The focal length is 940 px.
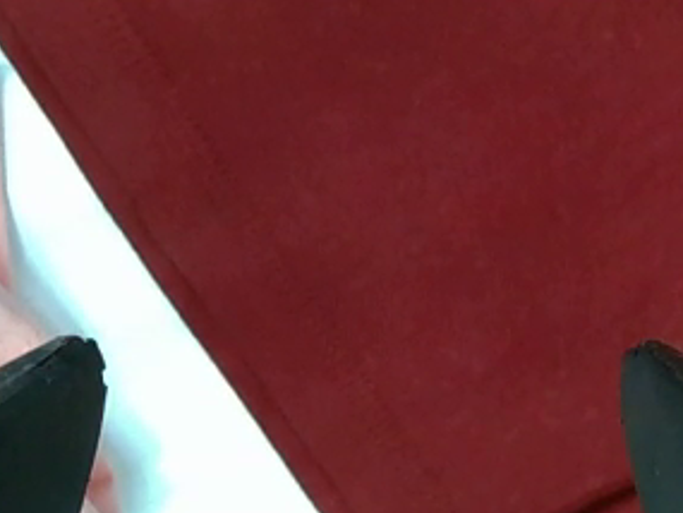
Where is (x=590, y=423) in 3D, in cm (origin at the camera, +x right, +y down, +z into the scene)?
(7.3, 4.8, 26.9)

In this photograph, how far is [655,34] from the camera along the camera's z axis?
237 millimetres

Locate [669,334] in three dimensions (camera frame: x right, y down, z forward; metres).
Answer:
(0.094, 0.022, 0.262)

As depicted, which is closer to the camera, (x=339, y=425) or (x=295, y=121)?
(x=295, y=121)

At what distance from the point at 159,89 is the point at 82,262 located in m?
0.050

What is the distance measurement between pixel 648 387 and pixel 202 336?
148 mm

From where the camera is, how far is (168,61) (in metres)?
0.233

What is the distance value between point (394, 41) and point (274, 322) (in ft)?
0.264

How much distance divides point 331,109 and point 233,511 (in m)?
0.119

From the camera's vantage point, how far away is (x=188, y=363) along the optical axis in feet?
0.844

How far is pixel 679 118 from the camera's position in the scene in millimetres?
244

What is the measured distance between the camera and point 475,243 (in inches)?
9.87

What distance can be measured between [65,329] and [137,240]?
31mm

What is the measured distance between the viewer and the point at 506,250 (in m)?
0.252

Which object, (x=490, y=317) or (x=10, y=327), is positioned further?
(x=490, y=317)

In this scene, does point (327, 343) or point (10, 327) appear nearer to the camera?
point (10, 327)

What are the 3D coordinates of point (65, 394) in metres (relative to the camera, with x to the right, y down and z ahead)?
(-0.038, 0.019, 0.133)

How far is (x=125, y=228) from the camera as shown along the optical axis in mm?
245

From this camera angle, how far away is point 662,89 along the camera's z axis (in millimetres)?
242

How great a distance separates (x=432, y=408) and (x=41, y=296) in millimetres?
110

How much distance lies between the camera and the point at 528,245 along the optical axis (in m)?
0.252
